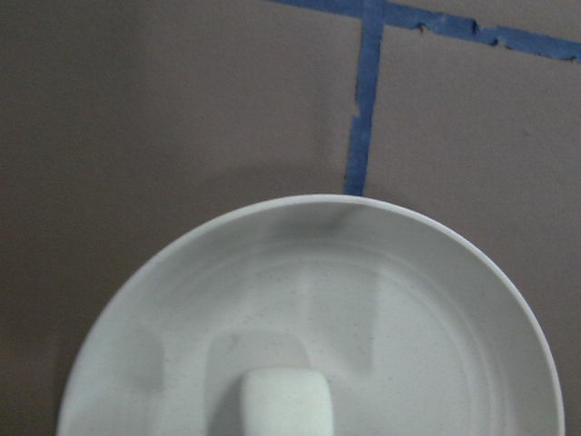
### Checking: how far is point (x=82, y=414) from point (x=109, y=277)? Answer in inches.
About 2.2 in

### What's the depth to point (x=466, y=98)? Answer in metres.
About 0.204 m

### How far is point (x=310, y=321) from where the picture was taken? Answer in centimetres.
About 19.3 cm

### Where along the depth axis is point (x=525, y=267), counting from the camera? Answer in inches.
About 8.3 in

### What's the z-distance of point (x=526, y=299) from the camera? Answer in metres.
About 0.211 m

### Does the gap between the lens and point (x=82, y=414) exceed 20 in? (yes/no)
No

